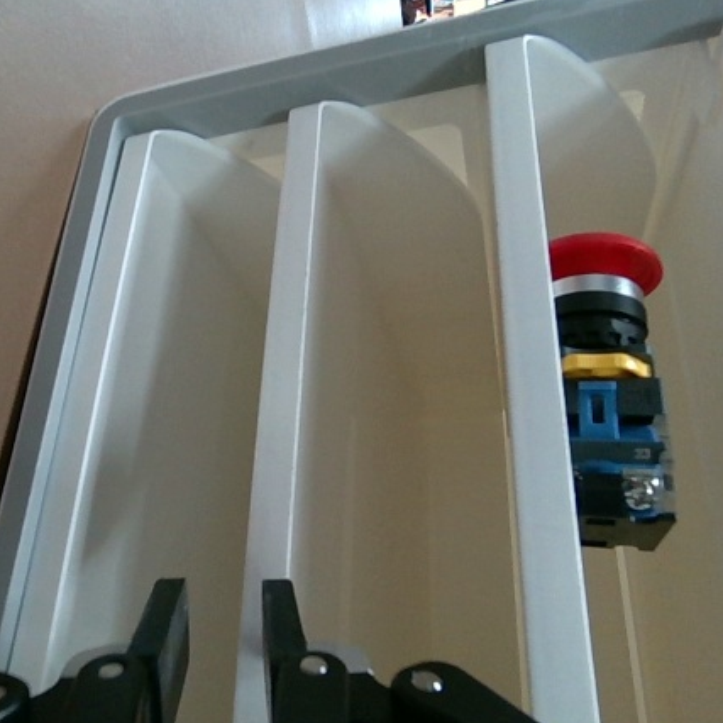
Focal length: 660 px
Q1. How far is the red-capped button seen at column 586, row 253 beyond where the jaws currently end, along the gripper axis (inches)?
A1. about 0.8 inches

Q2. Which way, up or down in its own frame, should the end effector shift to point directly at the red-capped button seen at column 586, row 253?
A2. up

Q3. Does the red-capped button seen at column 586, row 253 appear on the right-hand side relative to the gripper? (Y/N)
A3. Y

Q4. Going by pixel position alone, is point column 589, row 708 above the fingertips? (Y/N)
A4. N

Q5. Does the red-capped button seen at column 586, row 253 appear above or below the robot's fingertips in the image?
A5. above

